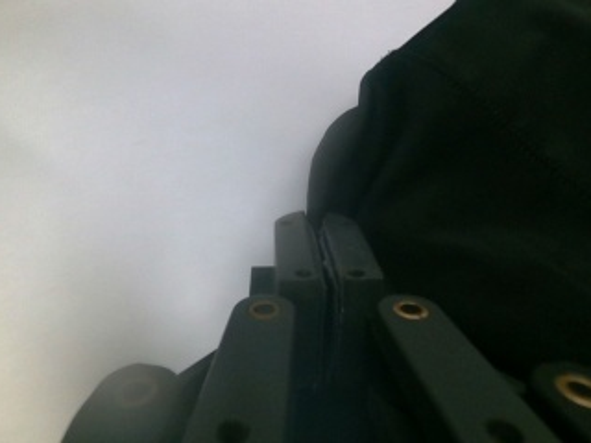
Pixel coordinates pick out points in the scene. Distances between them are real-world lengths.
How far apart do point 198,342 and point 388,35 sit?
137 millimetres

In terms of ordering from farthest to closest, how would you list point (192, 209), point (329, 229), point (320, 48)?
point (320, 48) > point (192, 209) > point (329, 229)

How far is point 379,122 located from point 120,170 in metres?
0.085

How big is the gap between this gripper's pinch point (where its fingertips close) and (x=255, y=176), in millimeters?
33

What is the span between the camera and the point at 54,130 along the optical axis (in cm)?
14.1

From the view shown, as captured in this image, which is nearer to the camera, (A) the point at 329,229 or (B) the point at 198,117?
(A) the point at 329,229

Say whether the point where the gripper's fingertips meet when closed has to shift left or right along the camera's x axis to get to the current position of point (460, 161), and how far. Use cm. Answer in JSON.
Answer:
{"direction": "right", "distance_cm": 4.6}

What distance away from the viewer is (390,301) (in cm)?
7.3

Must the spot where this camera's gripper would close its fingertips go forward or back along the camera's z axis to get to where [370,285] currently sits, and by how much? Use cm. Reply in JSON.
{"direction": "back", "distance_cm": 3.8}

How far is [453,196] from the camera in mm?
118

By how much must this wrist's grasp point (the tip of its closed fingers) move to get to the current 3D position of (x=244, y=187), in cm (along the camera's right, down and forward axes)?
(-2.0, -1.9, 1.4)

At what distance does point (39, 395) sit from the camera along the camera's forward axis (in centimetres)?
9.7

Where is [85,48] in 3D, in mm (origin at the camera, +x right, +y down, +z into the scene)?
(-88, -73, 163)

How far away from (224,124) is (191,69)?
0.034 meters

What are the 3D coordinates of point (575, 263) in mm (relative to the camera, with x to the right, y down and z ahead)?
(75, 11, 111)

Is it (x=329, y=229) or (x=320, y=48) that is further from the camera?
(x=320, y=48)

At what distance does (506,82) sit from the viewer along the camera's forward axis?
5.27 inches

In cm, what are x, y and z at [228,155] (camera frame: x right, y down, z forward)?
(-2.3, -2.2, 13.4)

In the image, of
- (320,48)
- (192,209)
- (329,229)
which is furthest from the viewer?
(320,48)

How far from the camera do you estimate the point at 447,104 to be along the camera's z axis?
12.6 cm

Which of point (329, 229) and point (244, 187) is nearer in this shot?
point (329, 229)

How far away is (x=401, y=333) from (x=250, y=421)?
0.097 feet

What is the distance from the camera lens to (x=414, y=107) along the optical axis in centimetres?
12.6

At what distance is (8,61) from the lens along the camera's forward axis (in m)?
0.160

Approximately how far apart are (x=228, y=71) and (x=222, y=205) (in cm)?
6.1

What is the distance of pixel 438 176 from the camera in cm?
12.0

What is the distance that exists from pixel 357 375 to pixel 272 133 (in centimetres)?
8.8
